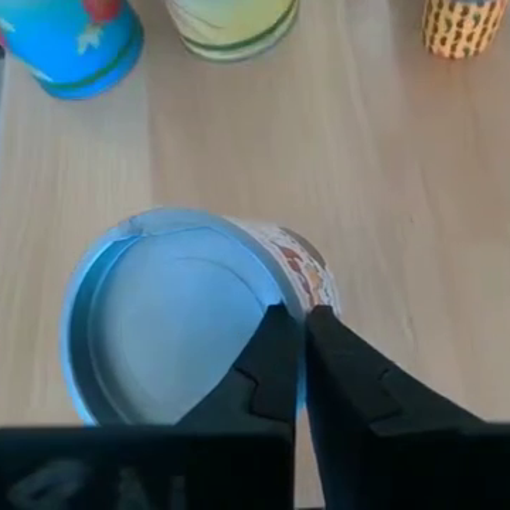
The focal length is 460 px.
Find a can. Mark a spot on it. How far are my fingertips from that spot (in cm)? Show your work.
Where the fingertips would meet: at (299, 328), depth: about 10.9 cm
Can: at (230, 29), depth: about 21.7 cm
Forward = object depth - fingertip depth = 21.7 - 10.9 = 10.8 cm
Right of the fingertips: about -2.2 cm
Down from the fingertips: about -12.3 cm
Distance = sqrt(forward^2 + right^2 + down^2) = sqrt(10.8^2 + (-2.2)^2 + (-12.3)^2) = 16.5 cm
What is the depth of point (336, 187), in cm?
19.8
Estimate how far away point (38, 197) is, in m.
0.230
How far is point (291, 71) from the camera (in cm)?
22.3
